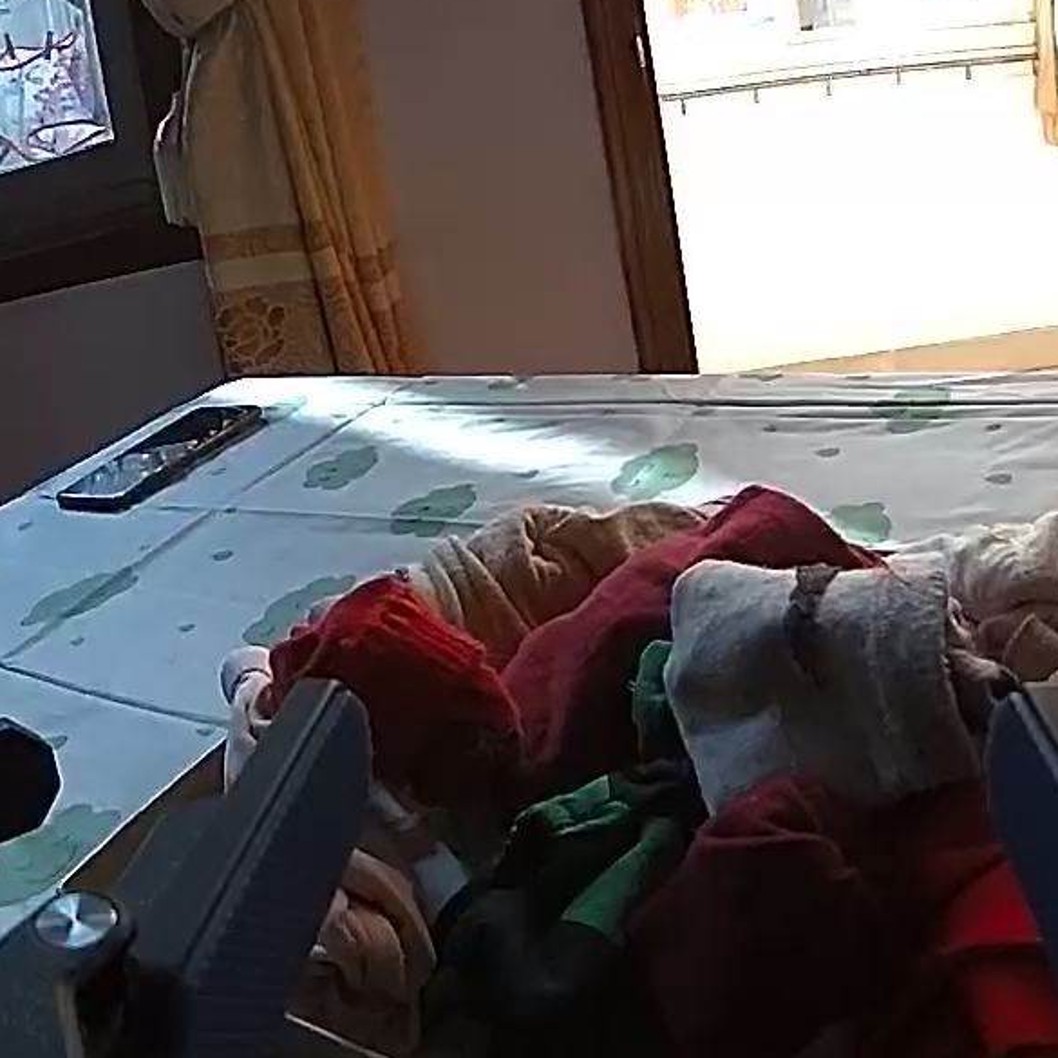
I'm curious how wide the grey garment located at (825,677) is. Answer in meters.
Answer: 0.051 meters.
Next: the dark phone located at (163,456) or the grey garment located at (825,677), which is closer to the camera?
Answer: The grey garment.
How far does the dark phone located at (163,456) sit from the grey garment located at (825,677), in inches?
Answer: 24.4 inches.
